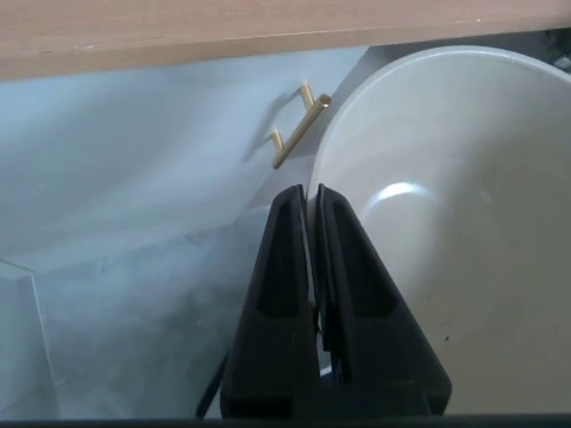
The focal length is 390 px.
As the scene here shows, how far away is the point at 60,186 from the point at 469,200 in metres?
0.301

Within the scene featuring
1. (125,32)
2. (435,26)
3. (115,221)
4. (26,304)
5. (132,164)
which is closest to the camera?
(125,32)

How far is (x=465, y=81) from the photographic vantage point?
0.147 m

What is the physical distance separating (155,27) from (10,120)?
110mm

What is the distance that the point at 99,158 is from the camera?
28.6cm

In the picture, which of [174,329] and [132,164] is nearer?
[132,164]

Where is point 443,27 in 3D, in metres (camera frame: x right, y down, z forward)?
(0.089, -0.106, 0.219)

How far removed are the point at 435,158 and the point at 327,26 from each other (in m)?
0.081

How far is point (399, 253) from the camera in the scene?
17.3 cm

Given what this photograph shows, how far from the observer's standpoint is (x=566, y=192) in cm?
16.2

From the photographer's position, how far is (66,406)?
2.513 feet

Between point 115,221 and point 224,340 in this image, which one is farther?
point 224,340

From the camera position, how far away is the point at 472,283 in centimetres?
17.5

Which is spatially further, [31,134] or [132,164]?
[132,164]

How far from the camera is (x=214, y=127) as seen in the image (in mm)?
304

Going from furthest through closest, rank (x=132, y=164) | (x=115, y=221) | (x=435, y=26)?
1. (x=115, y=221)
2. (x=132, y=164)
3. (x=435, y=26)

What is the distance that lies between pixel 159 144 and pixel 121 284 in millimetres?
646

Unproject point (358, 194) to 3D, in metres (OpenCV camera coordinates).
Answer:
(0.031, -0.008, 0.164)

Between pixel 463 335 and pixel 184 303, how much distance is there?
2.602ft

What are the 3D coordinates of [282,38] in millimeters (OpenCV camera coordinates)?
(-2, -81, 177)

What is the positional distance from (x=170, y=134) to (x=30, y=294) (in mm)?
653

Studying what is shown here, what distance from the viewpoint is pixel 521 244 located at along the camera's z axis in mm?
172

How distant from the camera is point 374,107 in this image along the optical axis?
14.0 centimetres
